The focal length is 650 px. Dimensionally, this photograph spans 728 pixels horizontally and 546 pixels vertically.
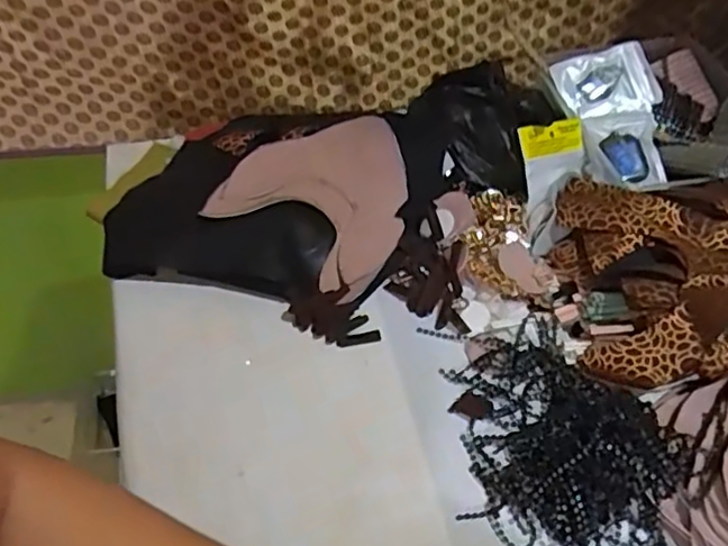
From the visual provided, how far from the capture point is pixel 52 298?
39.39 inches

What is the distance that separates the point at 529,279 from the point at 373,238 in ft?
0.469

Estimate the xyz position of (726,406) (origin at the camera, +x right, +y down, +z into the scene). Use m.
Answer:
(0.282, 0.104, 0.526)

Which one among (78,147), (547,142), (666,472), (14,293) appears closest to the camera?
(666,472)

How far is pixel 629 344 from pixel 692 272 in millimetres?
78

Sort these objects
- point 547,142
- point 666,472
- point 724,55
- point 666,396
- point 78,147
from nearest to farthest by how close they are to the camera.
point 666,472 → point 666,396 → point 547,142 → point 78,147 → point 724,55

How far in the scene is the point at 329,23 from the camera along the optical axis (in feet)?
2.339

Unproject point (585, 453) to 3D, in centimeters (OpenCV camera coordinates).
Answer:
(16.1, 13.1, 48.4)

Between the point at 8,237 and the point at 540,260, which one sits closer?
the point at 540,260

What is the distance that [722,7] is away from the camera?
2.596 ft

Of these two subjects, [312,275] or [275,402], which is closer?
[275,402]

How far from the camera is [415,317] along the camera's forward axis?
0.574m

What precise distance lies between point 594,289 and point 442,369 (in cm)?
14.6

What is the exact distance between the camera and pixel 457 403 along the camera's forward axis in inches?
20.94

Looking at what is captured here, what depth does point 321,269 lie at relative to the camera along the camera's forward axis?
575 millimetres

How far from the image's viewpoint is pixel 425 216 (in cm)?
61.2

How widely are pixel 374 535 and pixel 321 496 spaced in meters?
0.047

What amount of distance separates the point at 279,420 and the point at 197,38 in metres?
0.429

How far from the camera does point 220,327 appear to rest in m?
0.542

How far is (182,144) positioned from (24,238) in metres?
0.425

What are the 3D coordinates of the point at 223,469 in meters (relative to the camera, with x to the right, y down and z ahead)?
(-0.105, 0.146, 0.480)

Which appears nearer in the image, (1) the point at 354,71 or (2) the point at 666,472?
(2) the point at 666,472

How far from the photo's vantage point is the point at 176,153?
63.8cm
